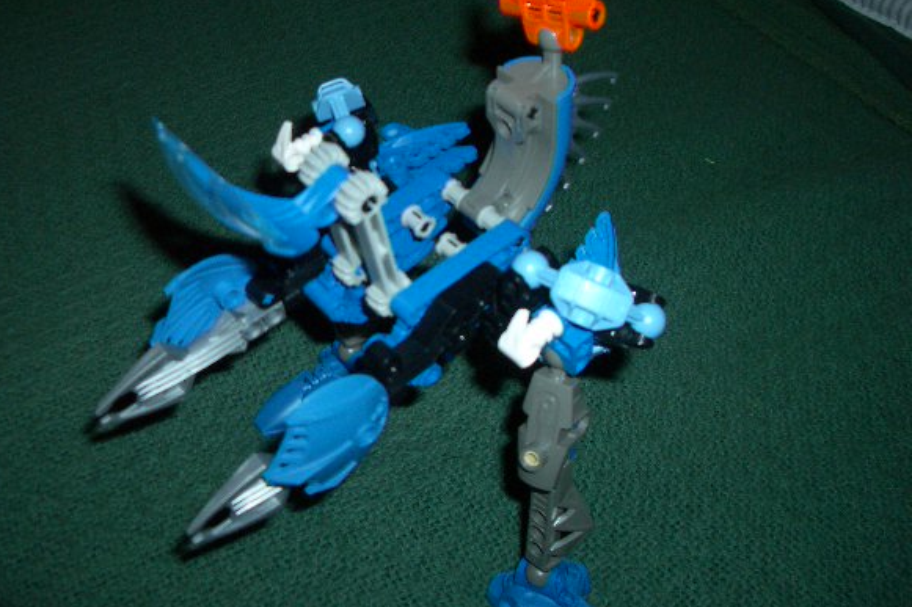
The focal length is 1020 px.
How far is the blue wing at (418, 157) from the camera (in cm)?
31.8
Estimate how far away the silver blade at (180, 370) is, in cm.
39.0
